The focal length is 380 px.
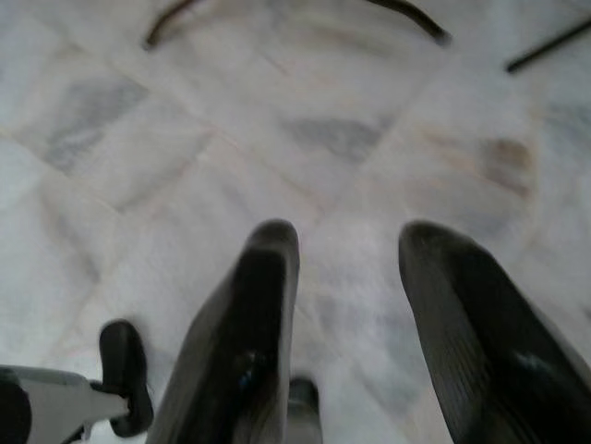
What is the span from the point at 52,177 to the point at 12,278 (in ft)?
0.694

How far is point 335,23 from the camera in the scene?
2.721 ft

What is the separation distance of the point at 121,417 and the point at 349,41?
838 millimetres

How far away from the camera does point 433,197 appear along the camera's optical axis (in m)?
0.679

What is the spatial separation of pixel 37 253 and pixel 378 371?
67.2cm

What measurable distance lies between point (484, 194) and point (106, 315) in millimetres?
724

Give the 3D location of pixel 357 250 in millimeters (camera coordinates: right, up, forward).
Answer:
(111, -53, 663)

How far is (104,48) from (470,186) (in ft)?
2.764

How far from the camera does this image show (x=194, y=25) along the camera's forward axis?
0.840 m

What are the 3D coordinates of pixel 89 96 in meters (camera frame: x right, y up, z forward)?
(-0.456, 0.273, 0.818)

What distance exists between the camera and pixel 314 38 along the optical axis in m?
0.819

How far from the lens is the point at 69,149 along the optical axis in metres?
0.780

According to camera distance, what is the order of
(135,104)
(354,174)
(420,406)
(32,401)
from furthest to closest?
(135,104) > (354,174) > (420,406) > (32,401)

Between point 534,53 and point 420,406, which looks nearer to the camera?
point 420,406

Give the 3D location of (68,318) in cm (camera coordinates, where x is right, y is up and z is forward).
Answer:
(-41.9, -18.1, 68.5)

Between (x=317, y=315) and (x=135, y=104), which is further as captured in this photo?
(x=135, y=104)

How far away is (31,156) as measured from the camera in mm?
785

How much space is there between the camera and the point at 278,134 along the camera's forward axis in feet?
2.421

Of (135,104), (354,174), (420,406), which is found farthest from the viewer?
(135,104)

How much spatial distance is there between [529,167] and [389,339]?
41.1cm

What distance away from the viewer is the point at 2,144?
80.4cm

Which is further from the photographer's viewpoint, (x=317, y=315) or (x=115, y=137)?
(x=115, y=137)

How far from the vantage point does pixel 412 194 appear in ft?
2.240
